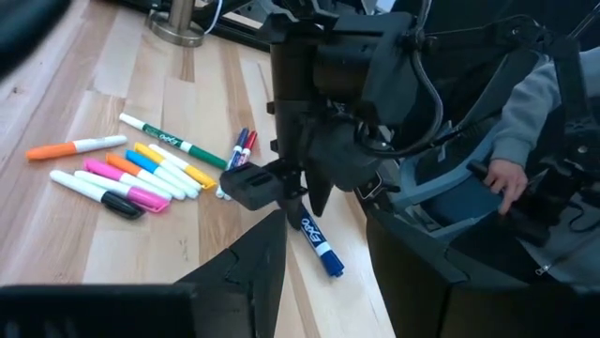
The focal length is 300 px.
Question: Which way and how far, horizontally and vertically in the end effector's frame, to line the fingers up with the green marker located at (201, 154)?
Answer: left by 5.2 in, then down by 2.0 in

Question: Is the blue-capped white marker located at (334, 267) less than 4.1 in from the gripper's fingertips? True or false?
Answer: false

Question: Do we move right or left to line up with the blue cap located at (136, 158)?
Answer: left

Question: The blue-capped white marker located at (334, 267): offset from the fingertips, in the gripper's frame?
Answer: right by 0.9 in, then down by 6.0 in, then forward by 6.9 in

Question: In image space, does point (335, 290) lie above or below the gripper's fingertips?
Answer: below

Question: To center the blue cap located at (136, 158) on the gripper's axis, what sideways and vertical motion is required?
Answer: left by 7.3 in, then down by 1.5 in

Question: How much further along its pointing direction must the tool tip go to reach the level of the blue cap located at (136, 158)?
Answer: about 8.1 in

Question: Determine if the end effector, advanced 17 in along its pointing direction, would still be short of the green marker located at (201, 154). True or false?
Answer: false

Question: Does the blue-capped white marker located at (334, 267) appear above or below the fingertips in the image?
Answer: below

